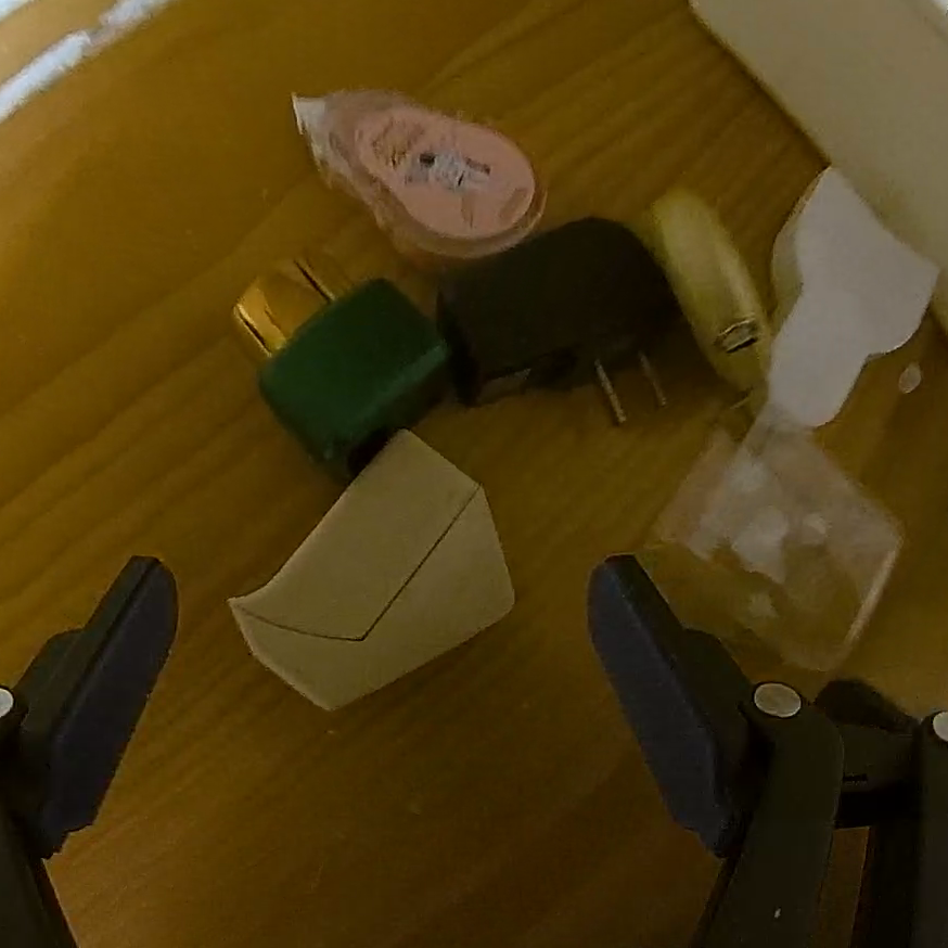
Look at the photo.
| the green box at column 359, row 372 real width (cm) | 3.8 |
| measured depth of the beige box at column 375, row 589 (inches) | 5.3 |
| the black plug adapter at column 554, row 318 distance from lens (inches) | 5.9 |
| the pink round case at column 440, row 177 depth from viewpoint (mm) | 170 |
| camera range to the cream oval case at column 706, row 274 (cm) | 13.4 |
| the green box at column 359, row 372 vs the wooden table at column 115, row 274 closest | green box |
